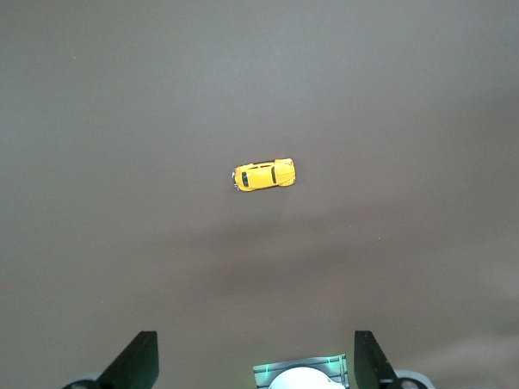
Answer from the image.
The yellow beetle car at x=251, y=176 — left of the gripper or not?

yes

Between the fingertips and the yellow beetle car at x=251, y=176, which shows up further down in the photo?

the fingertips

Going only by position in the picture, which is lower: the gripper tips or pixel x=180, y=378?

pixel x=180, y=378

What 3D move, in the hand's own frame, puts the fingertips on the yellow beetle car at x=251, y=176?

left 3.5 centimeters, up 8.3 centimeters and forward 41.4 centimeters

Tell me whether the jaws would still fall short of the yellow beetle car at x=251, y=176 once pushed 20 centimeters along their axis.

yes

